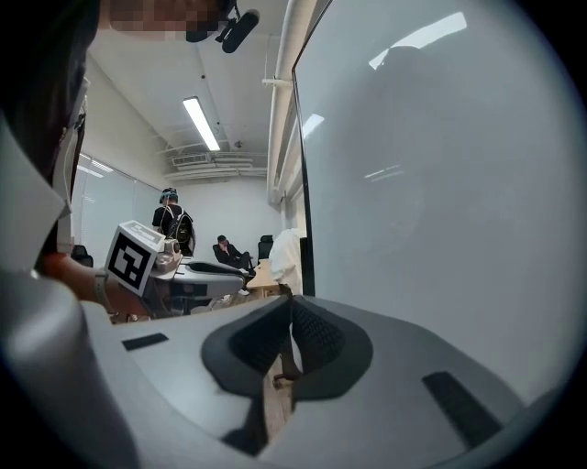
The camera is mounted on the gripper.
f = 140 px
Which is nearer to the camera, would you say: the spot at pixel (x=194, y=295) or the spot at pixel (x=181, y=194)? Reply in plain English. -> The spot at pixel (x=194, y=295) and the spot at pixel (x=181, y=194) differ in depth, and the closer of them is the spot at pixel (x=194, y=295).
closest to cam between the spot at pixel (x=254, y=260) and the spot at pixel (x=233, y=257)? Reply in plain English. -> Of the spot at pixel (x=233, y=257) and the spot at pixel (x=254, y=260), the one nearer the lens is the spot at pixel (x=233, y=257).
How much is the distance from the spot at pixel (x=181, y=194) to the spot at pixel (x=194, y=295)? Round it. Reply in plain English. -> A string stretched from the spot at pixel (x=181, y=194) to the spot at pixel (x=194, y=295) would measure 4.24 m.
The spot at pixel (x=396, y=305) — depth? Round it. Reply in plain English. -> Relative to the camera, the spot at pixel (x=396, y=305) sits at a depth of 0.11 m.
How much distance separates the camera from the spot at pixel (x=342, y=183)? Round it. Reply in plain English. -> The depth at the spot at pixel (x=342, y=183) is 0.19 m.
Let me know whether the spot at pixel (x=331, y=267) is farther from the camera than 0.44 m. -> no
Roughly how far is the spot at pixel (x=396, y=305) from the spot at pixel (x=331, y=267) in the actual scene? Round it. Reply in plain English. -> Going straight from the spot at pixel (x=396, y=305) to the spot at pixel (x=331, y=267) covers 0.12 m.
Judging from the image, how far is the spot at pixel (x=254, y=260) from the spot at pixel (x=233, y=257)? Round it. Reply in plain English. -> The vector from the spot at pixel (x=254, y=260) to the spot at pixel (x=233, y=257) has a length of 0.60 m.
